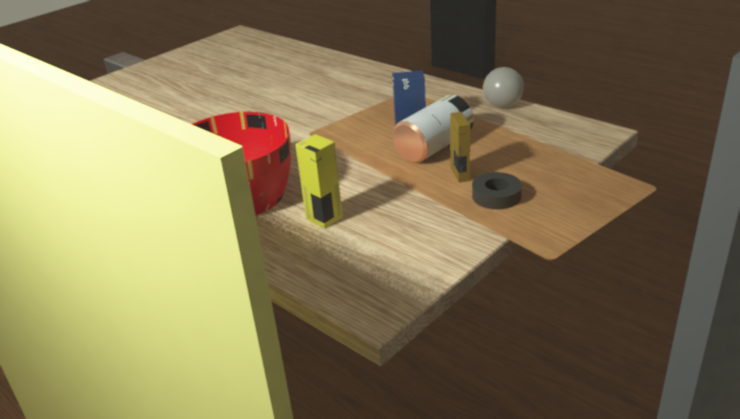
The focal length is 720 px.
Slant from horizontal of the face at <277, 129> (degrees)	87
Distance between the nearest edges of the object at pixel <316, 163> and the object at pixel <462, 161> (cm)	17.6
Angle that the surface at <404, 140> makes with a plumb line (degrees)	0
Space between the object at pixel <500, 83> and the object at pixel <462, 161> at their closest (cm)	18.7
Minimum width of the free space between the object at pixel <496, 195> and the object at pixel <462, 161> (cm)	2.1
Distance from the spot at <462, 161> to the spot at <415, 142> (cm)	8.3
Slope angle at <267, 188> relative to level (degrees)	77
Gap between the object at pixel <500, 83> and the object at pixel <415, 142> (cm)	9.0
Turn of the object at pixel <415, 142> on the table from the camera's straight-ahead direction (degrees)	45
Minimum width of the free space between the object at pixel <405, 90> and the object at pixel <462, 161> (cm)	12.7
